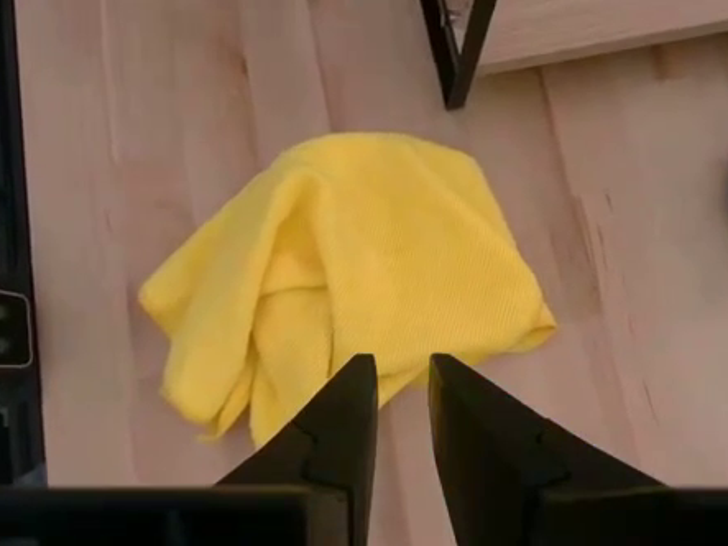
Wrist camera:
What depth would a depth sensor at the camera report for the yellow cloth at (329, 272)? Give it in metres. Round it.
0.27 meters
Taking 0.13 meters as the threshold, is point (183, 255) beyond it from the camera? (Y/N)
Y
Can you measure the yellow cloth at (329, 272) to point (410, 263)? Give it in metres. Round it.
0.04 meters
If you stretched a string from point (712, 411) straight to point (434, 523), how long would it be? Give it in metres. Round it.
0.17 meters
